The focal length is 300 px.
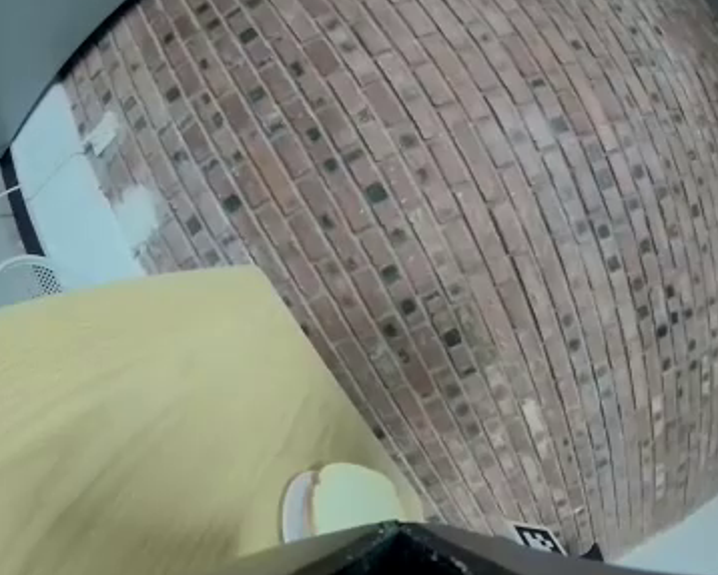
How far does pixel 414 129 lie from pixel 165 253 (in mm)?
704

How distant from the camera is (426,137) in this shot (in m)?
0.700

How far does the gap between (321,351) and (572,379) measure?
701 mm

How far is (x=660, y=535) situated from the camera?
649 mm

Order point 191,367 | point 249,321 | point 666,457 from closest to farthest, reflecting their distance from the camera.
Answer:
1. point 191,367
2. point 249,321
3. point 666,457

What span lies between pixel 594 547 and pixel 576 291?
3.014 ft

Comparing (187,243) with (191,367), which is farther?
(187,243)

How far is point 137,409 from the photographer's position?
189 millimetres

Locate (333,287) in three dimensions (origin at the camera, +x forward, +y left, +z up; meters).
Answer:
(0.751, 0.061, 0.001)

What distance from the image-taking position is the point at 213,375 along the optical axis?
0.948ft

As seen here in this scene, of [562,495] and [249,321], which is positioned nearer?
[249,321]

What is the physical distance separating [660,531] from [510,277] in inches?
57.23

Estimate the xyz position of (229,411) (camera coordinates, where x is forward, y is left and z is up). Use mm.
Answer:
(274, 131, -116)

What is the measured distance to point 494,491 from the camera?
2.446 feet

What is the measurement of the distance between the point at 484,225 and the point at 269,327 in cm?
53.4

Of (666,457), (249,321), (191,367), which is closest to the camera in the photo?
(191,367)

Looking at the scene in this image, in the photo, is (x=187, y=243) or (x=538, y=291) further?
(x=187, y=243)

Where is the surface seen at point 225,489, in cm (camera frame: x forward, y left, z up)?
(20.5, 11.6, -15.8)

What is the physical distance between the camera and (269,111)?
0.737 metres

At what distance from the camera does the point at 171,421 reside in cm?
20.9

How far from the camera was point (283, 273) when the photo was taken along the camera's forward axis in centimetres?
76.3

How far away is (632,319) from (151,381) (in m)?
1.033

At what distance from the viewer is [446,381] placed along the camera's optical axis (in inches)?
29.03
